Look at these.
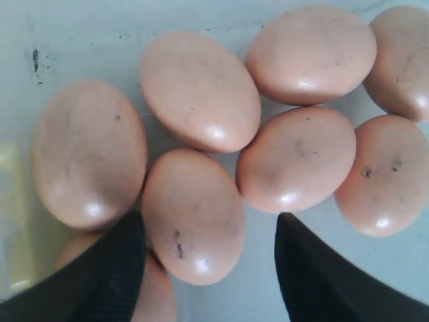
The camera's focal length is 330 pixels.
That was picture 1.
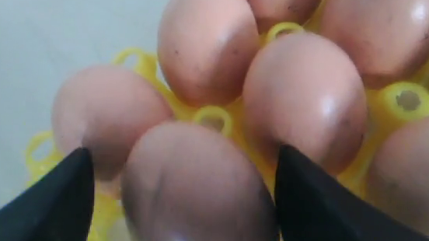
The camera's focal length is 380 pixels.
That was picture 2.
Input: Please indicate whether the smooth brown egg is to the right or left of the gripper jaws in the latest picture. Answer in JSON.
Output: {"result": "right"}
